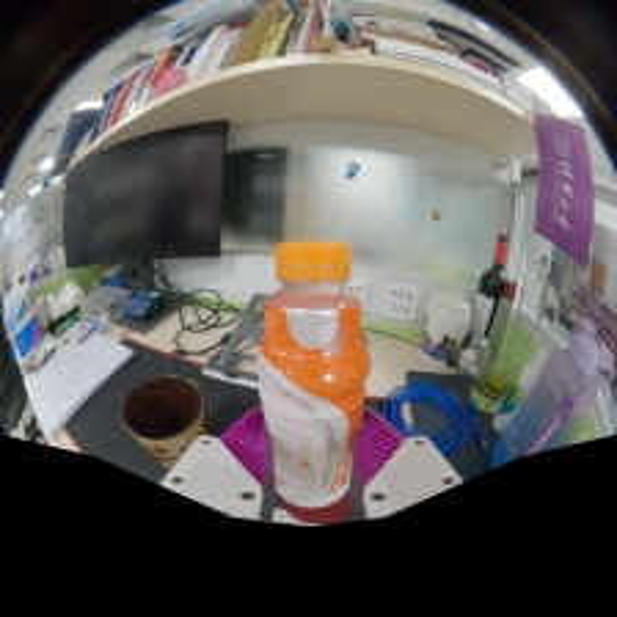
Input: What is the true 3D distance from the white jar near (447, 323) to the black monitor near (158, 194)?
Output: 65.1 centimeters.
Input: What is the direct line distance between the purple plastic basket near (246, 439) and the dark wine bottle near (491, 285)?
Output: 49.3 centimeters.
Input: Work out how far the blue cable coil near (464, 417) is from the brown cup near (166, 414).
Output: 41.8 centimeters.
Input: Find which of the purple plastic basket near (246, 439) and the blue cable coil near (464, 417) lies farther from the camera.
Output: The blue cable coil.
